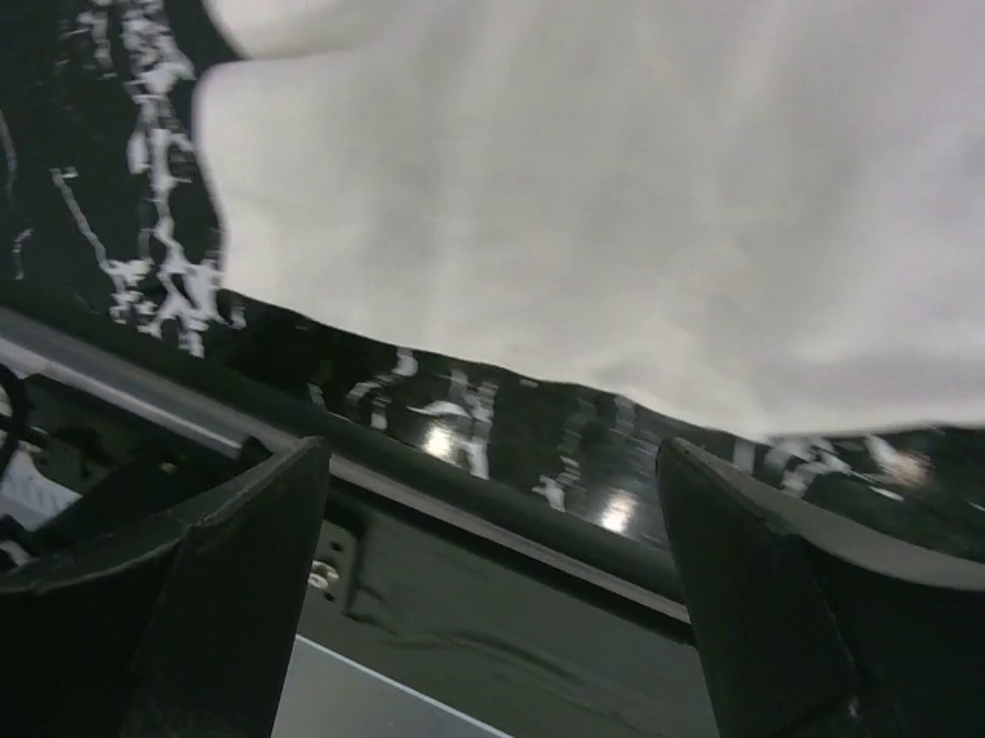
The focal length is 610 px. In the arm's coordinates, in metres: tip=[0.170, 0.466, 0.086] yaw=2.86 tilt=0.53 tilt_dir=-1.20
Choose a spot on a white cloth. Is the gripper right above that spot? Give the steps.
White cloth: at (702, 208)
Going straight down, the gripper lands at: (563, 344)
Gap right in the picture ≈ 0.041 m
Gap up in the picture ≈ 0.049 m
Picture right, in the arm's axes = (cos(yaw), sin(yaw)) = (cos(2.86), sin(2.86)) = (-0.961, 0.278)
Picture up, in the arm's axes = (-sin(yaw), cos(yaw)) = (-0.278, -0.961)
Move = gap right * picture right + gap up * picture up = 0.041 * (-0.961, 0.278) + 0.049 * (-0.278, -0.961) = (-0.053, -0.036) m
New position = tip + move = (0.170, 0.466) + (-0.053, -0.036) = (0.117, 0.430) m
Length of the move = sqrt((-0.053)^2 + (-0.036)^2) = 0.064 m
Lined up (within 0.02 m)? 0.064 >= 0.02, so no
